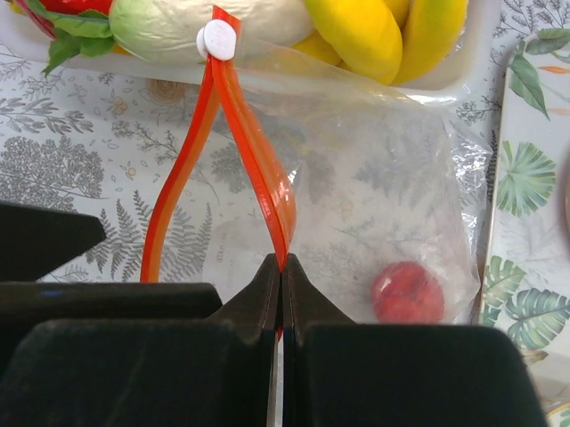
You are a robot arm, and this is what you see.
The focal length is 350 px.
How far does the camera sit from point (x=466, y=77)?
235 millimeters
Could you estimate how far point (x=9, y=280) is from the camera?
140 millimeters
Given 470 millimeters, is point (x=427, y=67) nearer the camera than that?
yep
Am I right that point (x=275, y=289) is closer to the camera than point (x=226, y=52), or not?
yep
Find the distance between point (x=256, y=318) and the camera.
81 millimeters
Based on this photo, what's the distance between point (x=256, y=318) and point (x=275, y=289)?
22 millimeters
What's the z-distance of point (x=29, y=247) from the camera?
143 millimeters
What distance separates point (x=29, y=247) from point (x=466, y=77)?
269 millimeters
